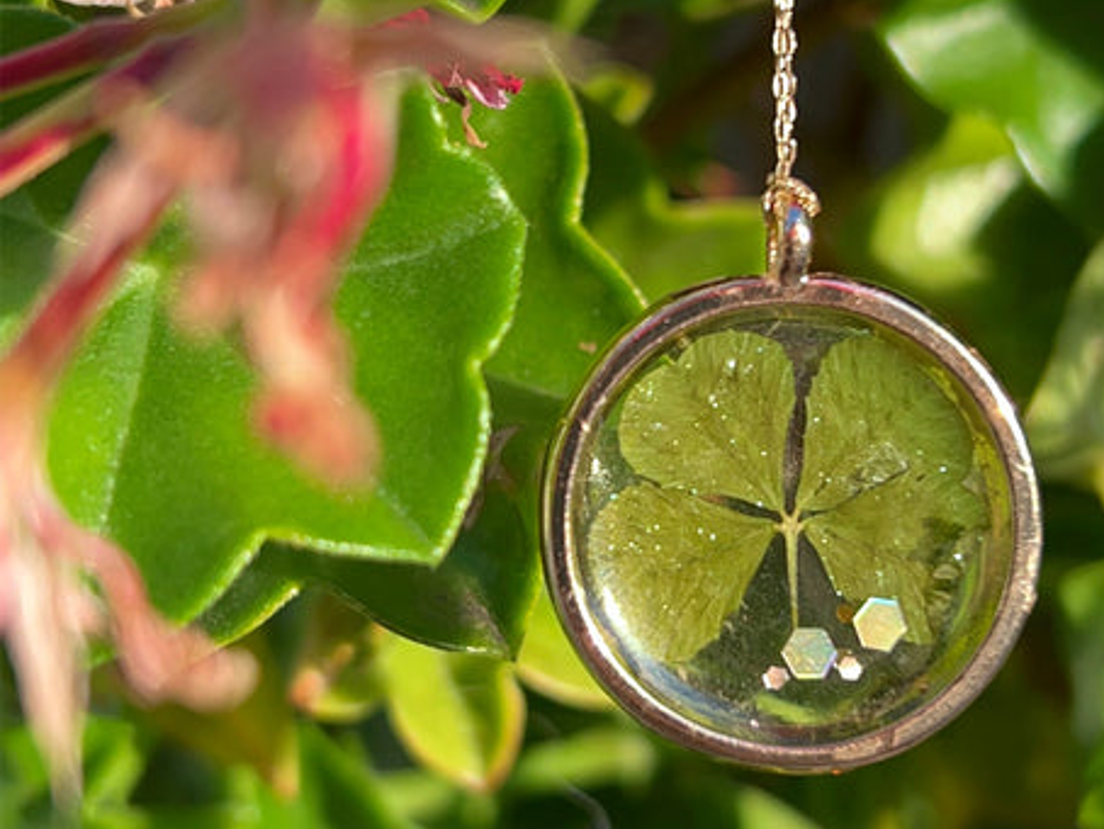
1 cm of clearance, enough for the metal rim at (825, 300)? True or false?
False.
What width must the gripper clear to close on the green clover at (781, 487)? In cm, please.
I'd estimate 2.1 cm.
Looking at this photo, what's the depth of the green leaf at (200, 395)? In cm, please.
14.7 cm from the camera.
